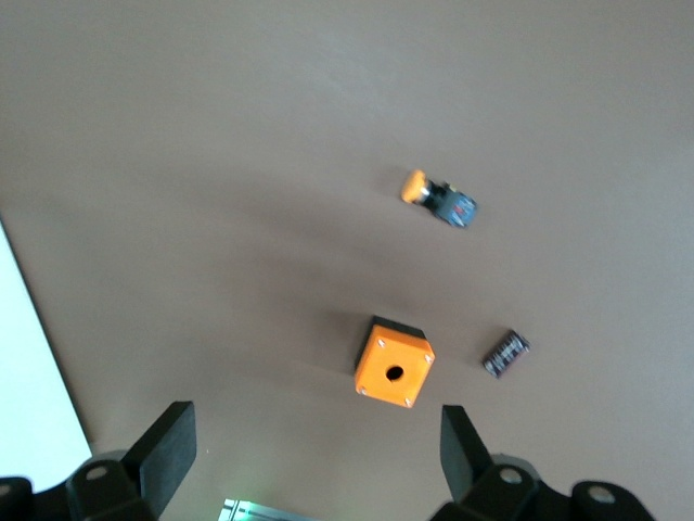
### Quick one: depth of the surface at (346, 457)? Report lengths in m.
around 0.606m

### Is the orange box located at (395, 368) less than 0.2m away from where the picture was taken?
nope

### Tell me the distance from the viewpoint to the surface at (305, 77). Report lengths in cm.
around 45.5cm

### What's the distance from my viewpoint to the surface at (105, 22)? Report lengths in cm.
around 43.3cm

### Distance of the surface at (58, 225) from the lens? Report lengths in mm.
around 494mm

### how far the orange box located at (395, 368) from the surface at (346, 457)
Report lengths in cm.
around 19.2cm

